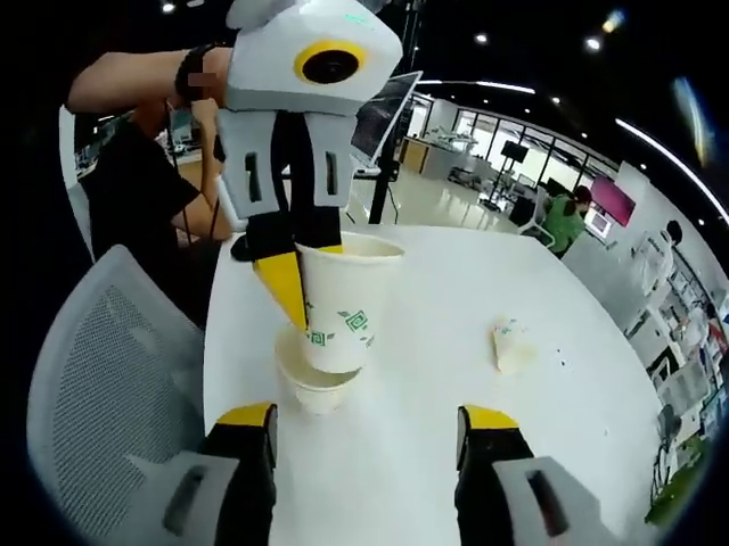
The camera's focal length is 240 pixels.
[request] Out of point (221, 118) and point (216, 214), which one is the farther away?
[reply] point (216, 214)
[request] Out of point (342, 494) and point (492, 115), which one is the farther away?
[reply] point (492, 115)
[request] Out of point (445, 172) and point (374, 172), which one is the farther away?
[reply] point (445, 172)
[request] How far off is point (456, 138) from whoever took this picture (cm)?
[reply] 384 cm
